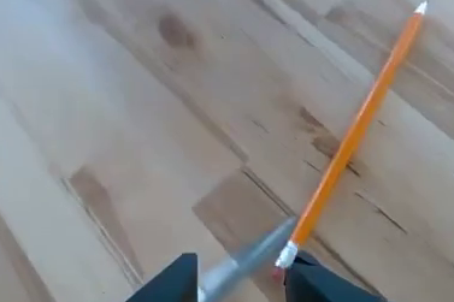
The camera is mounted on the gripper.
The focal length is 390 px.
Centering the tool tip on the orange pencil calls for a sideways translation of 43 millimetres right.
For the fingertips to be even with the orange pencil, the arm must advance 96 millimetres.
